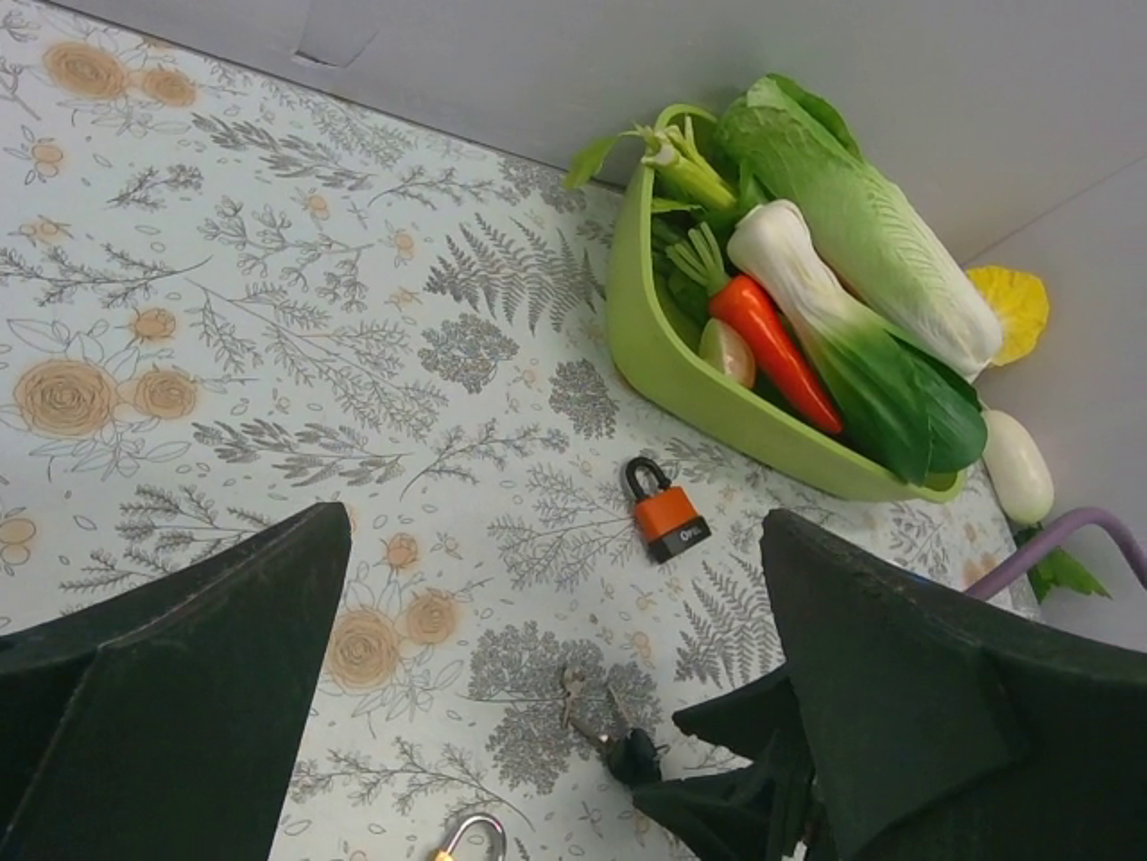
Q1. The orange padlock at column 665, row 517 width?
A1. Approximately 4.1 cm.

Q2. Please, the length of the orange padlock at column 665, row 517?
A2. I'd say 7.3 cm.

